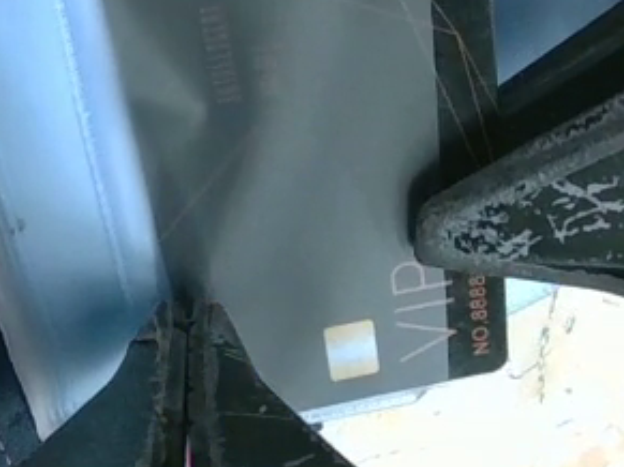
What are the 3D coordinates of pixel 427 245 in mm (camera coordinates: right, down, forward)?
(17, 2, 144)

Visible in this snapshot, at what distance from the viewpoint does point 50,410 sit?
140mm

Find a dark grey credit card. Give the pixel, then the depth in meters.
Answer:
(296, 80), 0.136 meters

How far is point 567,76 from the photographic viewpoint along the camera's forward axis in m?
0.138

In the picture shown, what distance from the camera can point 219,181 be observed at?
0.461ft

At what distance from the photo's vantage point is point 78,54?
128 millimetres

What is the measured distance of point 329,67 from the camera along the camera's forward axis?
13.6 cm

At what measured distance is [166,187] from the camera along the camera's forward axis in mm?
139

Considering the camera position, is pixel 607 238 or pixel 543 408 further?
pixel 543 408

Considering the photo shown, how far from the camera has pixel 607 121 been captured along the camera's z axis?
128 millimetres

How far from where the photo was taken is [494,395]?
20.6cm

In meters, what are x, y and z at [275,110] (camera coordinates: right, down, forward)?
(-0.006, -0.018, 0.138)

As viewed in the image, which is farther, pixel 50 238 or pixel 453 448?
pixel 453 448

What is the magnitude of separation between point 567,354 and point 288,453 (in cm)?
14.1

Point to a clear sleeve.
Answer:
(18, 144)

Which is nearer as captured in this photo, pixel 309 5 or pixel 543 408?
pixel 309 5

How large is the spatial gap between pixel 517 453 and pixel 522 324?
0.099 feet

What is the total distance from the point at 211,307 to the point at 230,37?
42 mm

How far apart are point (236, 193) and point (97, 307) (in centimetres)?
2.8
